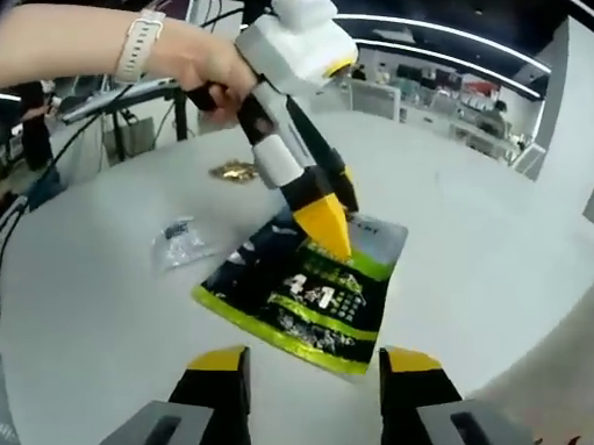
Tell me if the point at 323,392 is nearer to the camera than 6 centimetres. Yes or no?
No
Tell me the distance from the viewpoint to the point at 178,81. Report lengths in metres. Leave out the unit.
0.162
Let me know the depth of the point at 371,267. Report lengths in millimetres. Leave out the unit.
178
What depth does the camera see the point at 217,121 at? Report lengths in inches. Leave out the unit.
7.7
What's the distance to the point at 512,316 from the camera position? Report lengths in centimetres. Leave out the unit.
13.6
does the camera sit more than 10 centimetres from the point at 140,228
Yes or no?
Yes
